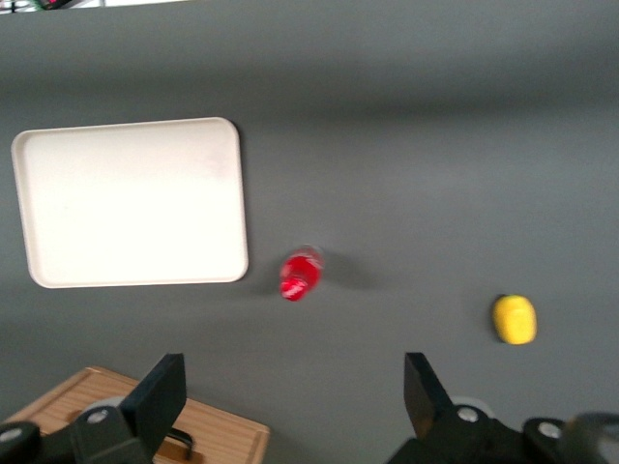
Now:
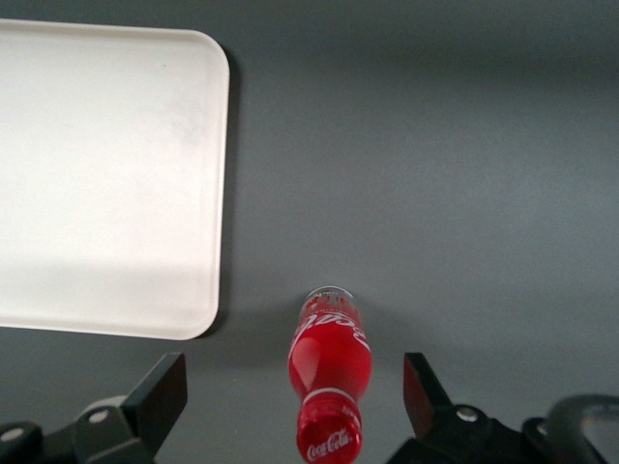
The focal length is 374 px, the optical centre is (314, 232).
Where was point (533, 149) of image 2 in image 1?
[408, 156]
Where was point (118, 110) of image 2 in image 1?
[181, 163]
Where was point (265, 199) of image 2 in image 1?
[265, 201]
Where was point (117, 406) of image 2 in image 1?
on the gripper
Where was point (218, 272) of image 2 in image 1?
[245, 243]
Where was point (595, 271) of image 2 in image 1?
[451, 219]
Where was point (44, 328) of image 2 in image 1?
[156, 284]
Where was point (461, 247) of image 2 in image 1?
[375, 215]
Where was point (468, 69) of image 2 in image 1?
[366, 116]
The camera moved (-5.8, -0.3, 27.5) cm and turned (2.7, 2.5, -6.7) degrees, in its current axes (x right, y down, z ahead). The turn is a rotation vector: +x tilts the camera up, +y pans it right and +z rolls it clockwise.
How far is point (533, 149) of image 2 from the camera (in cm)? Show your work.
In image 1: (408, 156)
Lens distortion: small
Corrected for the turn = (408, 156) rotated by (-2.7, -2.5, 6.7) degrees = (397, 185)
Parallax in x = 397 - 533 = -136 px
Pixels from centre = 397 - 314 = 83 px
Depth = (focal length · move right - pixels from centre · move ahead) / parallax = (374 · (-5.8) - 83 · 27.5) / (-136) = (-2169.2 - 2282.5) / (-136) = -4451.7 / (-136) = 32.7 cm
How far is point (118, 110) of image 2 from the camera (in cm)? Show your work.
In image 1: (181, 163)
Lens distortion: small
Corrected for the turn = (181, 163) rotated by (-2.7, -2.5, 6.7) degrees = (172, 164)
Parallax in x = 172 - 118 = 54 px
Pixels from centre = 172 - 314 = -142 px
Depth = (focal length · move right - pixels from centre · move ahead) / parallax = (374 · (-5.8) - (-142) · 27.5) / 54 = (-2169.2 - (-3905)) / 54 = 1735.8 / 54 = 32.1 cm
